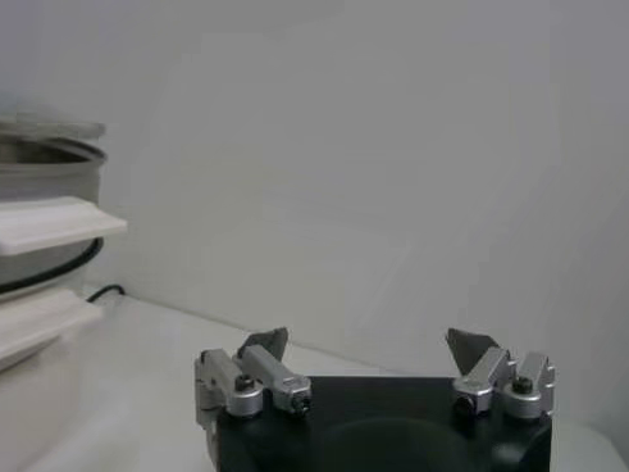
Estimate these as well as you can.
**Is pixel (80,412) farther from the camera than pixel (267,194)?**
no

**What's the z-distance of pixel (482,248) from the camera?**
47.9 centimetres

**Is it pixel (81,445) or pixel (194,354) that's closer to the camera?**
pixel (81,445)

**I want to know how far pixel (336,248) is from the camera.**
52.6 centimetres

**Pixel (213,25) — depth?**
52.2 centimetres

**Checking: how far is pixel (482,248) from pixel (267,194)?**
27.2 centimetres

